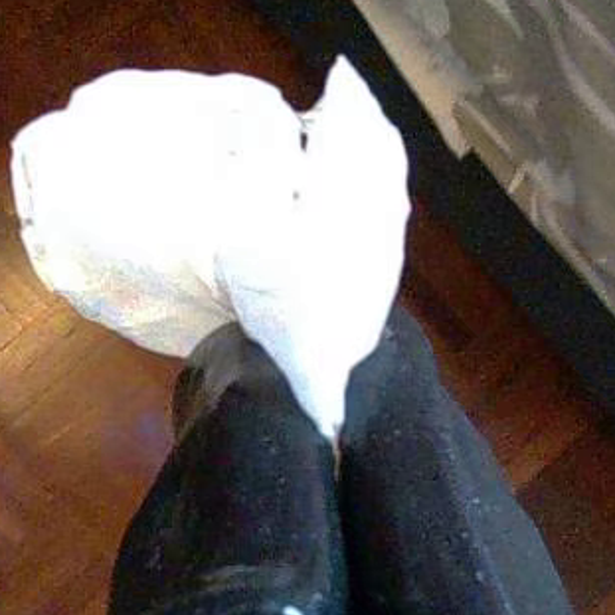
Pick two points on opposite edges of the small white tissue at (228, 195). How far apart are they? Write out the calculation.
True span: about 4.2 cm
Endpoints: (58, 113), (398, 277)
Span in the image = sqrt((398 - 58)^2 + (277 - 113)^2) = 377 px
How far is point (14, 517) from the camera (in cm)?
62.6
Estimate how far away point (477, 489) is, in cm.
6.2
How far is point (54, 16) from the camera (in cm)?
59.9
